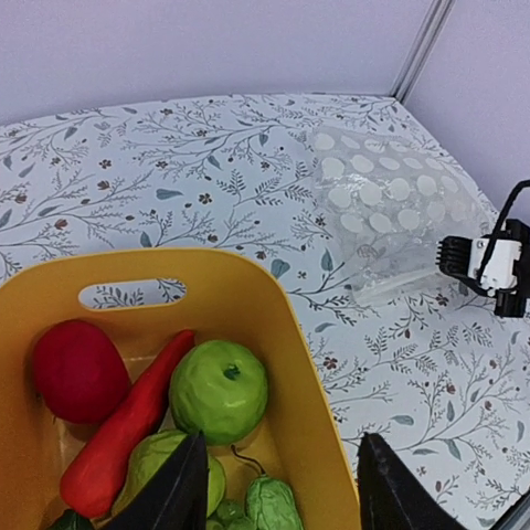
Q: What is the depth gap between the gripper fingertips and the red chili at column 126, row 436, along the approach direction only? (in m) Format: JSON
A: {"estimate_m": 0.094}
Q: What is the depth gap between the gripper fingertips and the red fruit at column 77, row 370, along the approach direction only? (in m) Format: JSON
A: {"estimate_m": 0.102}
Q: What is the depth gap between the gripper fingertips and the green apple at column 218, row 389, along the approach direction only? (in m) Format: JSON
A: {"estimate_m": 0.117}
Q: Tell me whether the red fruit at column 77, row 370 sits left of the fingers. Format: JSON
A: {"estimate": true}
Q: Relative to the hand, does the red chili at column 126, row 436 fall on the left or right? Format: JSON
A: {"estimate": "left"}
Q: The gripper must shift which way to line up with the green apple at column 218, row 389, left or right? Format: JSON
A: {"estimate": "left"}
